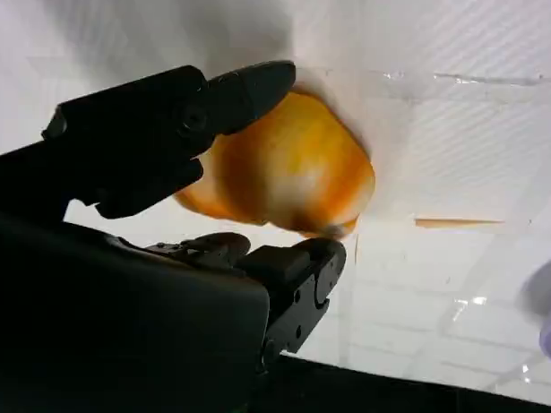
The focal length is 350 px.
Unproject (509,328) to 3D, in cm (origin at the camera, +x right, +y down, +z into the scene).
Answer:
(19.1, 10.0, 28.2)

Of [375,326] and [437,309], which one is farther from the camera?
[375,326]

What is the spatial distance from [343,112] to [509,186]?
88mm

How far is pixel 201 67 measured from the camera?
0.157 meters

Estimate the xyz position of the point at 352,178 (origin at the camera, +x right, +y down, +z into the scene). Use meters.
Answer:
(0.033, -0.012, 0.152)

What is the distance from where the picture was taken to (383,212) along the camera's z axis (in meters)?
0.205

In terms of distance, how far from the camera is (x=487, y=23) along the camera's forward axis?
114 mm

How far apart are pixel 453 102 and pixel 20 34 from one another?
0.201 m

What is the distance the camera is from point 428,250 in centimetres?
22.3

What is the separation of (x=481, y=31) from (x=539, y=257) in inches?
5.84

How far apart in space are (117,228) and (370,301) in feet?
0.756

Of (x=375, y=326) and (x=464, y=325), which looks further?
(x=375, y=326)

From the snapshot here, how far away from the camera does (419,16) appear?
11.8cm

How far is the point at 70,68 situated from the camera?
0.580 ft

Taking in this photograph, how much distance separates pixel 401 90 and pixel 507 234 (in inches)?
4.41

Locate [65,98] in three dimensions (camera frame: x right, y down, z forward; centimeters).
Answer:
(-11.7, -6.0, 19.5)

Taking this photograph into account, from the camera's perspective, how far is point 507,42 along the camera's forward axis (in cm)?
11.7

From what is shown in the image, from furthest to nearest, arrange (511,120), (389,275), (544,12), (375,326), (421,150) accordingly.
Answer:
(375,326) > (389,275) > (421,150) > (511,120) > (544,12)

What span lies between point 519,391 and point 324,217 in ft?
1.383

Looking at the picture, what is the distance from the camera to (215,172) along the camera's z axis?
0.147 meters

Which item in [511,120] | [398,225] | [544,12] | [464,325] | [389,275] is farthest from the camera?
[464,325]

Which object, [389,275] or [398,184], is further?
[389,275]

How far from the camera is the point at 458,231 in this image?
20.1 centimetres
